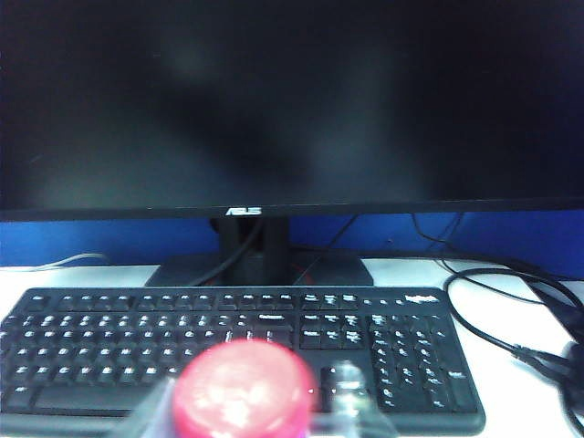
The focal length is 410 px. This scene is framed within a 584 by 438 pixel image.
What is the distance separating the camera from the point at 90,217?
0.37m

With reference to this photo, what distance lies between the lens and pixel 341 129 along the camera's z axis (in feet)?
1.09

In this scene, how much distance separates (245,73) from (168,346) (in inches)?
9.72

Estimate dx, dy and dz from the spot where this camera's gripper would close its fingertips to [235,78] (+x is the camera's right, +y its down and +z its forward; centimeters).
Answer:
(-3.7, -14.2, 21.6)

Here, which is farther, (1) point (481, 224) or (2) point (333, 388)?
(1) point (481, 224)

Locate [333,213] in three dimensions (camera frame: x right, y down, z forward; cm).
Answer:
(3.3, -0.3, 37.3)

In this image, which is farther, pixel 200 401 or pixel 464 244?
pixel 464 244

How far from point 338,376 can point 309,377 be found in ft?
0.08

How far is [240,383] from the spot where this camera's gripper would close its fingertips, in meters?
0.004

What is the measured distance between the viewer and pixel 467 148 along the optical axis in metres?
0.34

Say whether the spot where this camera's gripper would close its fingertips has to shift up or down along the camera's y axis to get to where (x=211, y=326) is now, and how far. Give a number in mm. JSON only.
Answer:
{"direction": "down", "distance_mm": 66}

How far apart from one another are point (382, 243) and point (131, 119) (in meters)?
0.36

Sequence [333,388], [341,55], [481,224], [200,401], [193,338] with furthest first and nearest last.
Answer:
1. [481,224]
2. [193,338]
3. [333,388]
4. [341,55]
5. [200,401]

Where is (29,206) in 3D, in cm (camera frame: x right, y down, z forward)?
(-23.6, -1.0, 36.8)

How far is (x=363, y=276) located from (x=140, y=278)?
0.906 feet

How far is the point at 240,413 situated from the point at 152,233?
480 millimetres

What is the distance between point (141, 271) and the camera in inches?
21.04

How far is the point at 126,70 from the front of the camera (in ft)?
1.02

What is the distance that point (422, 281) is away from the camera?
50.6 cm

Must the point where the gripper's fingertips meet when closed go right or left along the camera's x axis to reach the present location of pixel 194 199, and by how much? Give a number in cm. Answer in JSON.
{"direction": "left", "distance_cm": 8.1}

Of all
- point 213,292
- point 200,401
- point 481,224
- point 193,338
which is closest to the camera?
point 200,401

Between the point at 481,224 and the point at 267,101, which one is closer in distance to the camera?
the point at 267,101

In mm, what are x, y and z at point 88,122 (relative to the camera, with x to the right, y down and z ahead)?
(-165, -75, 330)

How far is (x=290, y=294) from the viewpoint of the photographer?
428mm

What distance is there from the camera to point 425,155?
34.5 cm

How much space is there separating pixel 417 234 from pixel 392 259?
4.8 cm

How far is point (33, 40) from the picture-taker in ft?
0.98
